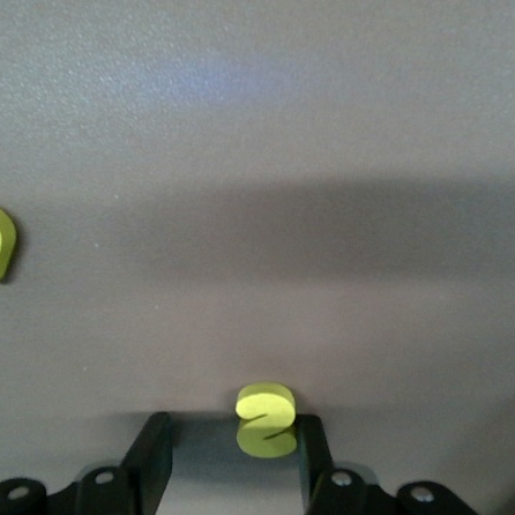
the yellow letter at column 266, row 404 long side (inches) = 1.0
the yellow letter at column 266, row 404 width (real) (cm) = 1.7
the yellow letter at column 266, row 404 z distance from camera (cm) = 14.6
